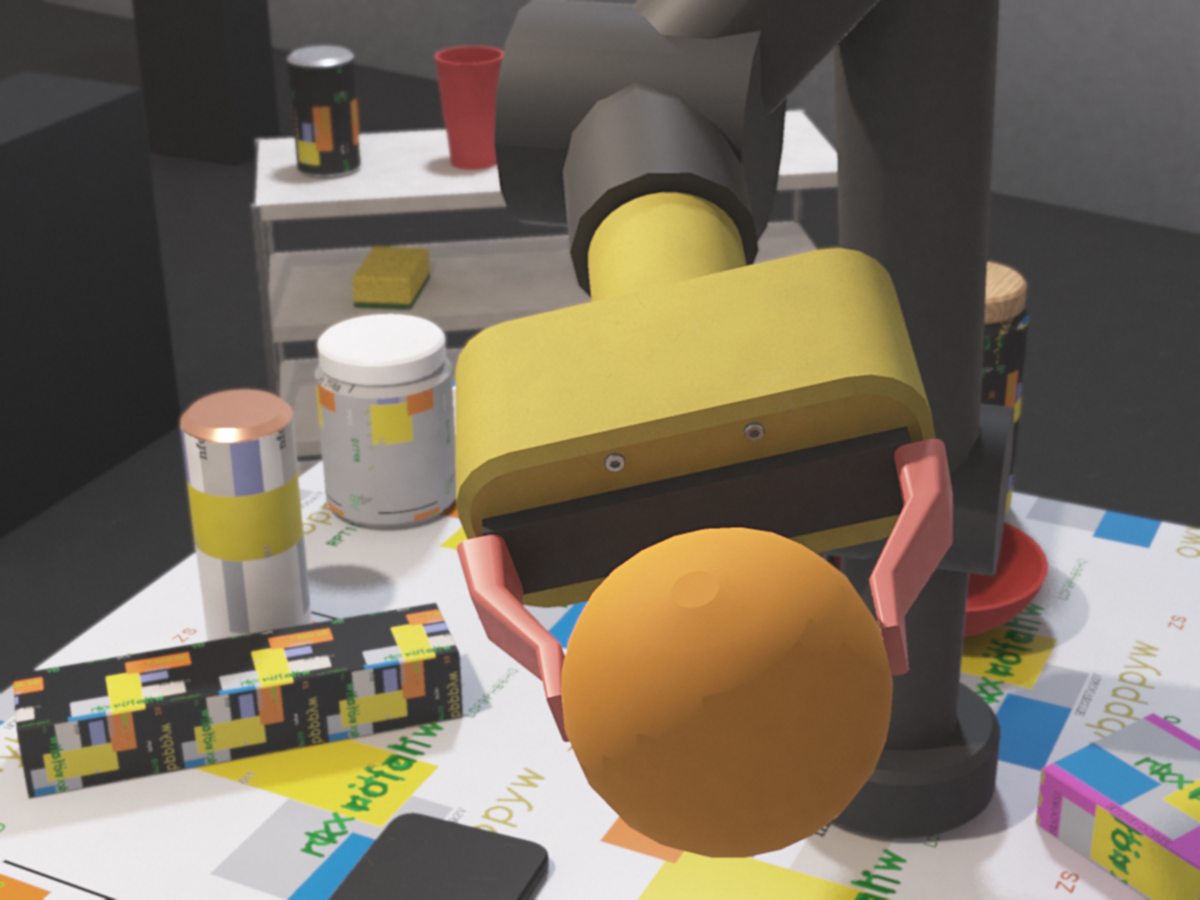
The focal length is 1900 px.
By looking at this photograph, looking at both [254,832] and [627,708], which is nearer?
[627,708]

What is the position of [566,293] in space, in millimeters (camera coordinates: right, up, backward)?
(-35, 165, -2004)

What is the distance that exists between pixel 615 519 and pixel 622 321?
0.054m

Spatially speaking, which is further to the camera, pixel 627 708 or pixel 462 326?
pixel 462 326

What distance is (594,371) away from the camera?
47.1 centimetres

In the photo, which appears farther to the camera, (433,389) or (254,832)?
(433,389)

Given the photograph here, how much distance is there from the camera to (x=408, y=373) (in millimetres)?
1040

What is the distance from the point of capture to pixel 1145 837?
776 millimetres

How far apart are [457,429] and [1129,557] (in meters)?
0.649

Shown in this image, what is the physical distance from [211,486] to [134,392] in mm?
2030

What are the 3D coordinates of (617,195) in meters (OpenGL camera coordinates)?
(0.005, 0.071, -0.533)

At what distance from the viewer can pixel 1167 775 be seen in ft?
2.661

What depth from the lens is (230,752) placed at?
87.8 cm

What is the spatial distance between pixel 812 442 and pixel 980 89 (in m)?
0.216

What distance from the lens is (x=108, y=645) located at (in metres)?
0.972

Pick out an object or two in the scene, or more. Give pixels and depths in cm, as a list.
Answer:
- box (234, 698): 86.7 cm
- jar (386, 420): 104.4 cm

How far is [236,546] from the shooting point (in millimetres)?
912

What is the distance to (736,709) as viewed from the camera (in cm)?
38.1
